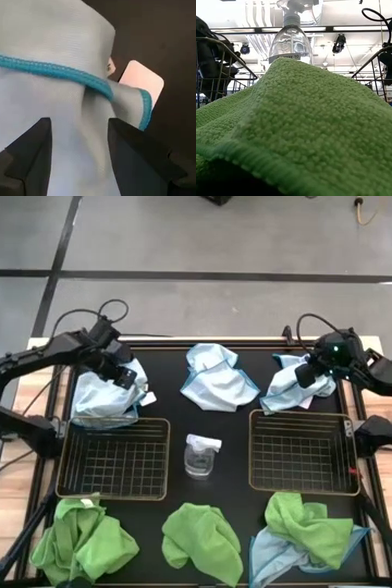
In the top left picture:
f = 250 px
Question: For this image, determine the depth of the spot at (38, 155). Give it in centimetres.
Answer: 7.0 cm

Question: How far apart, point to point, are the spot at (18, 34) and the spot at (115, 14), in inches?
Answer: 3.0 in

